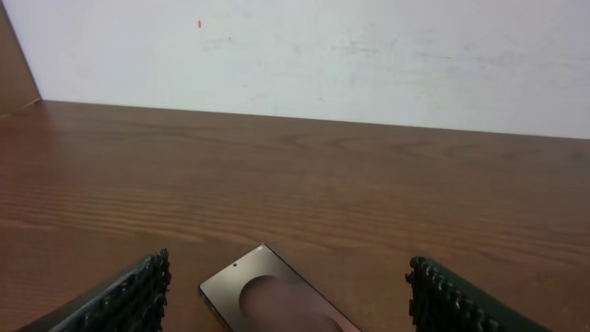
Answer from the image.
fingers -> the phone: lateral, vertical, depth (mm)? Reply in plain English. 32 mm to the left, 142 mm down and 111 mm forward, relative to the hand.
